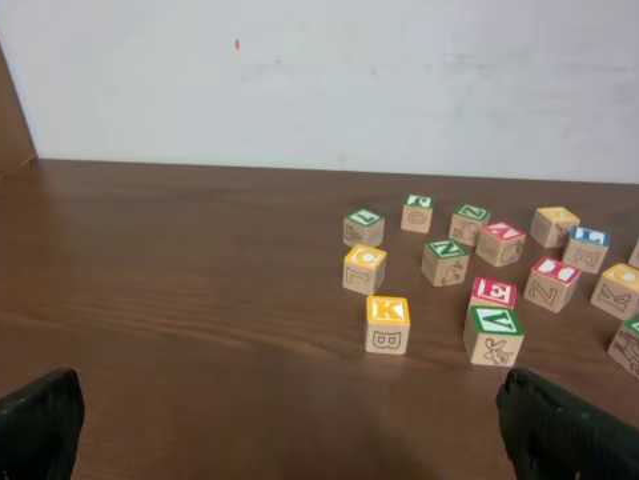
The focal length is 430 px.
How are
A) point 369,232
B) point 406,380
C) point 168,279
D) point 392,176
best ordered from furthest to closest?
point 392,176 → point 369,232 → point 168,279 → point 406,380

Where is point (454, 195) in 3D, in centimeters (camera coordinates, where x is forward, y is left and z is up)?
(55.6, -16.8, 5.6)

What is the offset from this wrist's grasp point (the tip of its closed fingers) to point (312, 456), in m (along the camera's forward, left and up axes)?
(0.159, -0.004, -0.094)

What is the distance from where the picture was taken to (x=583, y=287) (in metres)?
0.399

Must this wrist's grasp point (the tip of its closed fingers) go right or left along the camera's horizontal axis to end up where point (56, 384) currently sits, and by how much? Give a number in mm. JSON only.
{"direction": "left", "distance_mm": 46}

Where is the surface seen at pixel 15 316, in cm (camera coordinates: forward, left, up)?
(34.9, 26.0, -6.6)

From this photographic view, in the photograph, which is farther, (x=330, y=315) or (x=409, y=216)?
(x=409, y=216)

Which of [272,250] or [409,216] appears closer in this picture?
[272,250]

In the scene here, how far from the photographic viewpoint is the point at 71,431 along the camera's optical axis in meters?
0.090

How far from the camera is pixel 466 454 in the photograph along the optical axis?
25.9 centimetres

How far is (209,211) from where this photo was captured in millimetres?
513

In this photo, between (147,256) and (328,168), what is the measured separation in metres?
0.297

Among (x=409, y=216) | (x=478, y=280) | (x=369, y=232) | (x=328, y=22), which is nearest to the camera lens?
(x=478, y=280)

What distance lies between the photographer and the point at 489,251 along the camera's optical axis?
16.68 inches

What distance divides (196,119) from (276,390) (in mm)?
443

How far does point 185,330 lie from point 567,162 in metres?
0.524

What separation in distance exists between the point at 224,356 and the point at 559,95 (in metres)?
0.501

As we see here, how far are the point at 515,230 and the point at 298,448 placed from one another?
11.38 inches

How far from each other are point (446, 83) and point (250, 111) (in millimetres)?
257

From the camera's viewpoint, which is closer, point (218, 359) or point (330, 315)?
point (218, 359)

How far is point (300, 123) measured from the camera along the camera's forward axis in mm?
596

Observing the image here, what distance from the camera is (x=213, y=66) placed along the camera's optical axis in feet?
1.863

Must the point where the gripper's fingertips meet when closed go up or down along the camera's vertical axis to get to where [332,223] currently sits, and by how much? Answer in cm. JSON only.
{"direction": "up", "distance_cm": 5.3}

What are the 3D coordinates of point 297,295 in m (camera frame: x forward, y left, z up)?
(0.381, 0.020, -0.049)

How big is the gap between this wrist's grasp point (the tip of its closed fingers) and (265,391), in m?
0.212

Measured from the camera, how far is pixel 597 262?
0.410 m

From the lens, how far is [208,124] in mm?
611
